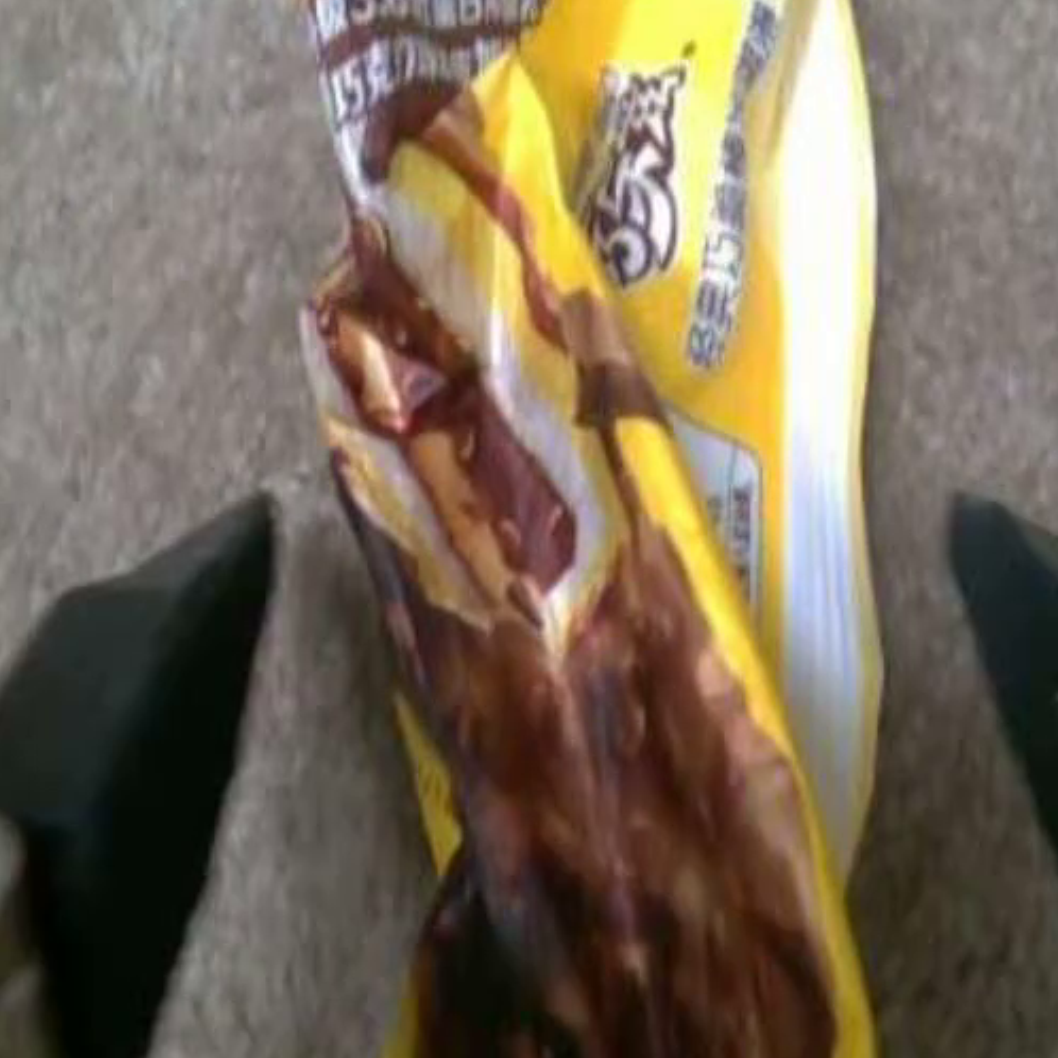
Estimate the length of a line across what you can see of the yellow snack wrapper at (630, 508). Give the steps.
Physical size ≈ 6.0 cm
Endpoints: (345, 513), (866, 505)
Size in the image = √((866 - 345)² + (513 - 505)²) = 521 px
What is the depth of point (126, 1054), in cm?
9.0
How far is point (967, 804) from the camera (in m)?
0.125
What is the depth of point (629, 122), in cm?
12.4
